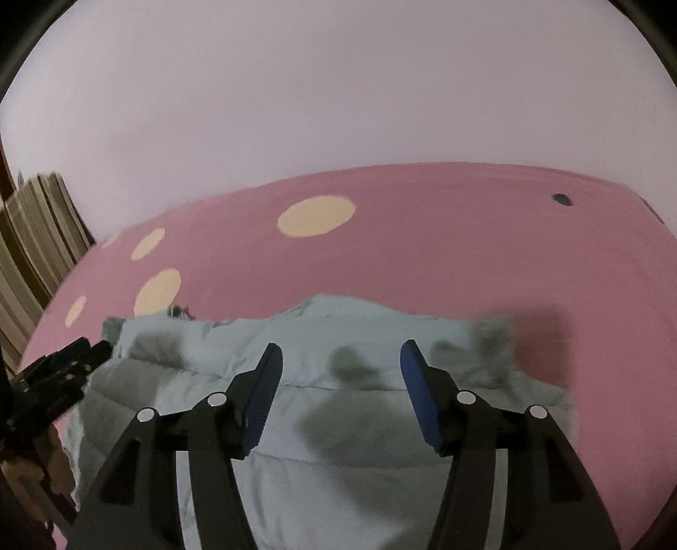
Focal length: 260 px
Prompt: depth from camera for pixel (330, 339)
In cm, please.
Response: 19.2

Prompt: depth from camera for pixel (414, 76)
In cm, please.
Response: 33.0

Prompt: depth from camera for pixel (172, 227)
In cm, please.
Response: 46.5

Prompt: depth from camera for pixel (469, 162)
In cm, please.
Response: 38.6

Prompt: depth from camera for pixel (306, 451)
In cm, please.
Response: 14.2

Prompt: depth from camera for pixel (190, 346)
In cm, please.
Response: 21.7

